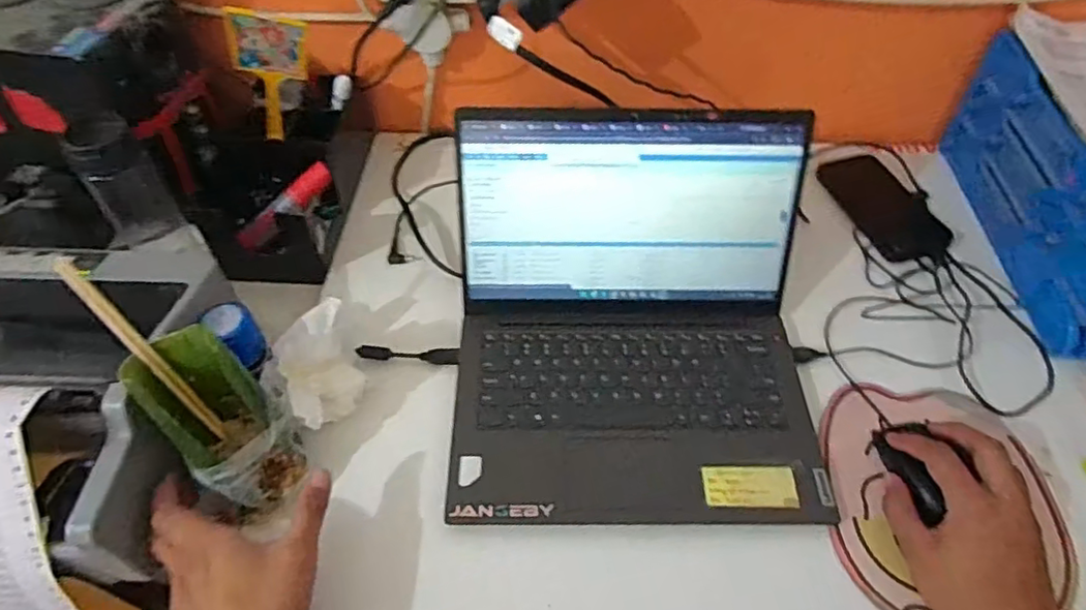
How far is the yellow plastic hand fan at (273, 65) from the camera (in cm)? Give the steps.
Edges: (265, 15), (269, 139)
Actual span ≈ 11.7 cm
Apparent span = √((269 − 265)² + (139 − 15)²) = 124 px
Focal length ≈ 640 px
Distance = focal length × actual span / apparent span = 640 × 11.7 / 124 = 60.4 cm
